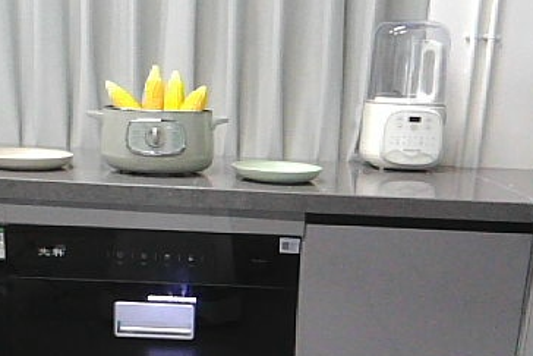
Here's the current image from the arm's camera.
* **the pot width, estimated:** 13 cm
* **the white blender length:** 36 cm
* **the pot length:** 24 cm
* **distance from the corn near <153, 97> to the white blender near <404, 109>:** 62 cm
